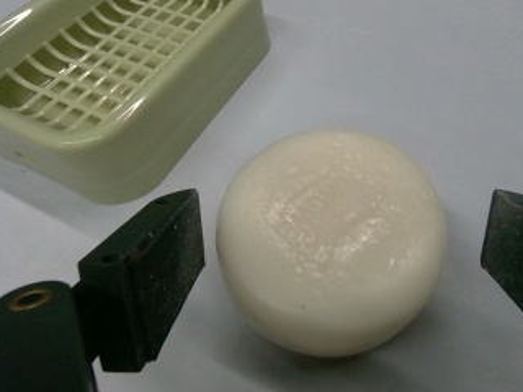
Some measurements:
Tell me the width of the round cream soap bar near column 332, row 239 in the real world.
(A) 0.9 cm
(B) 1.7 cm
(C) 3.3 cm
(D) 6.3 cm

D

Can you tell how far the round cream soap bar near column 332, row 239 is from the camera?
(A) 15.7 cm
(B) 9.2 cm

B

